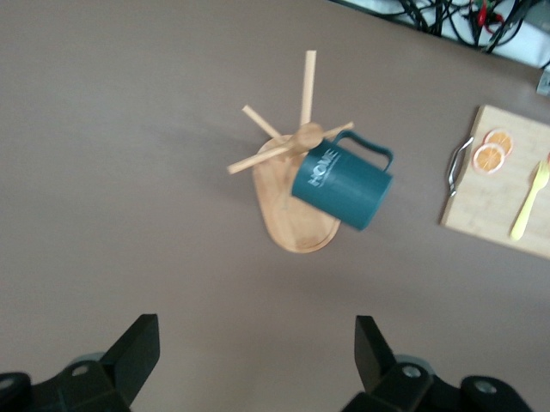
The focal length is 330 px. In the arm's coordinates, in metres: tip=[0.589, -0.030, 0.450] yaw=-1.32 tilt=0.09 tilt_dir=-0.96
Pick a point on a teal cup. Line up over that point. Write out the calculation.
Teal cup: at (335, 180)
Where the gripper would land: (251, 229)
Gap right in the picture ≈ 0.092 m
Gap up in the picture ≈ 0.082 m
Picture right, in the arm's axes = (cos(yaw), sin(yaw)) = (cos(-1.32), sin(-1.32)) = (0.248, -0.969)
Picture up, in the arm's axes = (-sin(yaw), cos(yaw)) = (0.969, 0.248)
Move = gap right × picture right + gap up × picture up = 0.092 × (0.248, -0.969) + 0.082 × (0.969, 0.248) = (0.102, -0.069) m
Target = tip + move = (0.589, -0.030) + (0.102, -0.069) = (0.691, -0.099) m
Length of the move = √(0.102² + (-0.069)²) = 0.123 m
Lined up before the move (within 0.02 m)? 0.123 ≥ 0.02, so no
